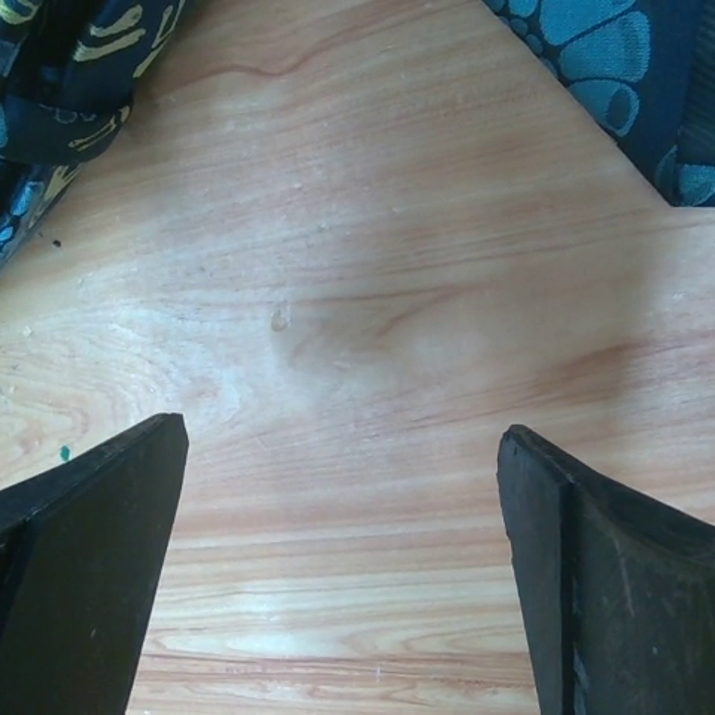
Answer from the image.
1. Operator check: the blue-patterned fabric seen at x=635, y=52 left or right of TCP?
right
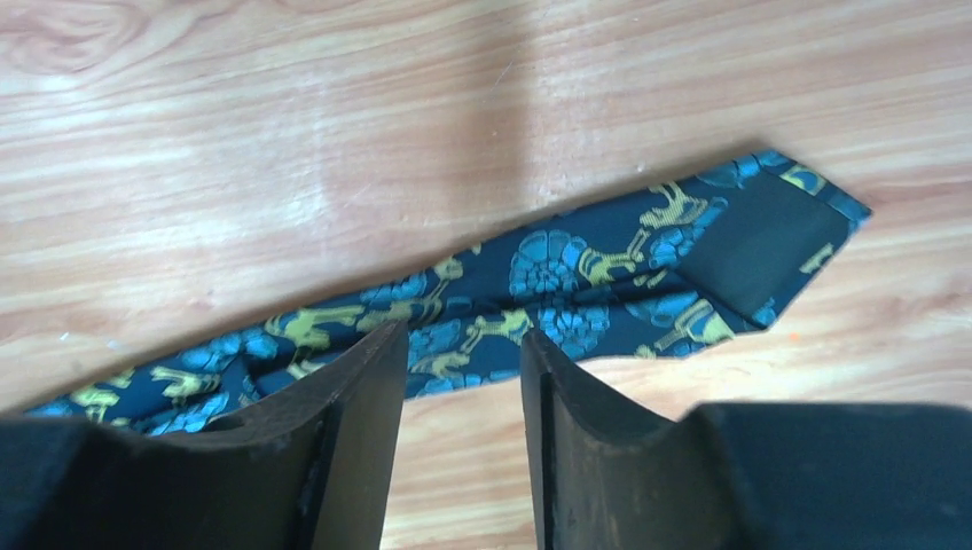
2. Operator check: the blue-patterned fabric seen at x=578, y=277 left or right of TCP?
right
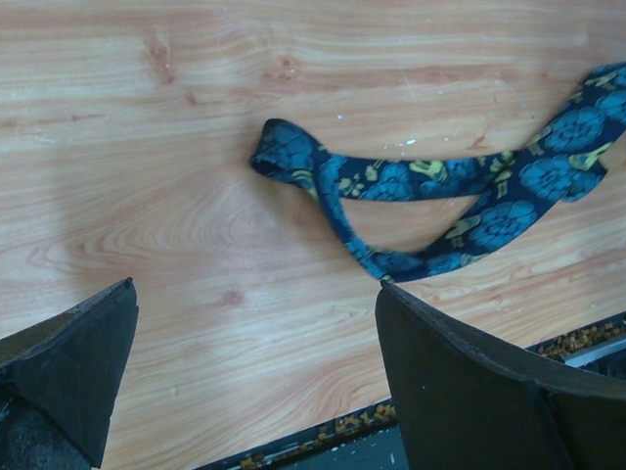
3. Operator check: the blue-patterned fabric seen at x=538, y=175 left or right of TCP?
right
